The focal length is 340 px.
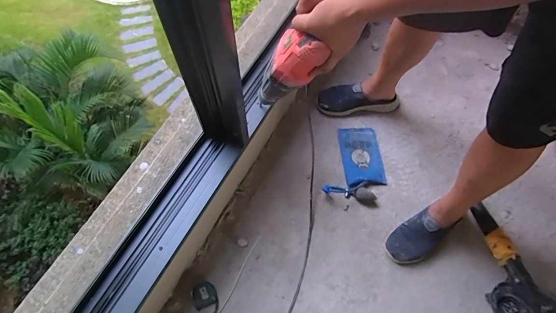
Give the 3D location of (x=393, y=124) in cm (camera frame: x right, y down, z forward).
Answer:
(39.2, -10.9, 117.3)

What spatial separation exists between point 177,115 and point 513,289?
1.06 m

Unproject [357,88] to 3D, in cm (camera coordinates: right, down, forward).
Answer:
(26.2, -22.5, 113.6)

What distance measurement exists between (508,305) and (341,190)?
507mm

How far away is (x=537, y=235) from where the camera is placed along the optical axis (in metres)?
1.02

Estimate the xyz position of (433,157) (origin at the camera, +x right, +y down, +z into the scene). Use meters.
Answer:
(0.509, 0.004, 1.130)

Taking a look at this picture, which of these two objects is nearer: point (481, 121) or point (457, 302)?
point (457, 302)

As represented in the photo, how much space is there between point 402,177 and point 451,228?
0.674 feet

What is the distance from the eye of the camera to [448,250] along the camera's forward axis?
98.2cm

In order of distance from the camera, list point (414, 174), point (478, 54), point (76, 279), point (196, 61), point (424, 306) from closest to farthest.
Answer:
point (196, 61) → point (76, 279) → point (424, 306) → point (414, 174) → point (478, 54)

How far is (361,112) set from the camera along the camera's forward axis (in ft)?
3.87

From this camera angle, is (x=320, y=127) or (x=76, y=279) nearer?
(x=76, y=279)

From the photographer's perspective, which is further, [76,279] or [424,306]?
[424,306]

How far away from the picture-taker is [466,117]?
3.938ft

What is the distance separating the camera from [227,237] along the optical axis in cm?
101.6

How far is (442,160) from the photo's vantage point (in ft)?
3.68

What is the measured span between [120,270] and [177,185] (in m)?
0.21

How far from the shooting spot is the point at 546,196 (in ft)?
3.54

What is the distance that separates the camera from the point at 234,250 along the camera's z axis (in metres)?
1.00

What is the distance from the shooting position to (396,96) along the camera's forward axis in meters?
1.19

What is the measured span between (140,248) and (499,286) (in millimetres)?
914

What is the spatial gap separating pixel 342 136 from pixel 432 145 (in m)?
0.31

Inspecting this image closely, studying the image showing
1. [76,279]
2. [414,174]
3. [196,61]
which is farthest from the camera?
[414,174]
